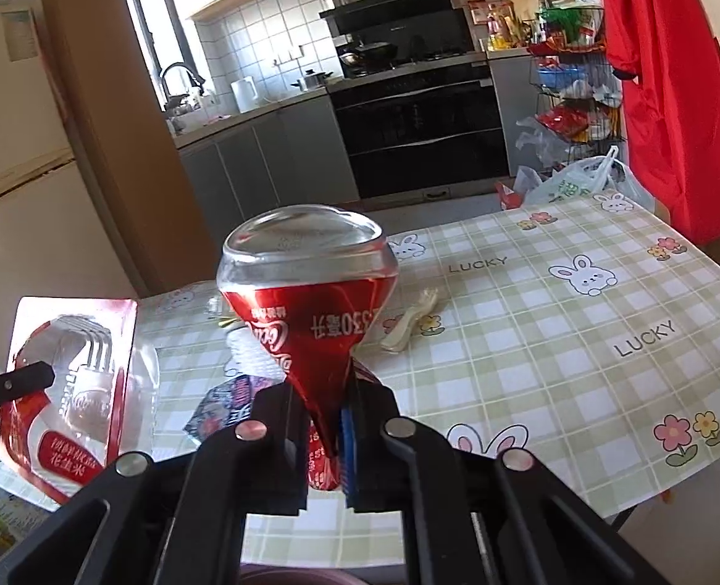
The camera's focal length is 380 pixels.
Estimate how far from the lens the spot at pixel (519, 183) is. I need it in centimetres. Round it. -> 150 centimetres, roughly.
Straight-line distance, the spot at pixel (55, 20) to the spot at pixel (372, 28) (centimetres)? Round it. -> Best guess: 196 centimetres.
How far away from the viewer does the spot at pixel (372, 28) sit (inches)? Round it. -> Approximately 79 inches.
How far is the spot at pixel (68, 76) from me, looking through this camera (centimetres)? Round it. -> Approximately 65 centimetres.
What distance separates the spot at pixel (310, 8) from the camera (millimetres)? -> Looks like 2065 millimetres.
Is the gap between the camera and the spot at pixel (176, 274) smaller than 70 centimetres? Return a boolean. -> False
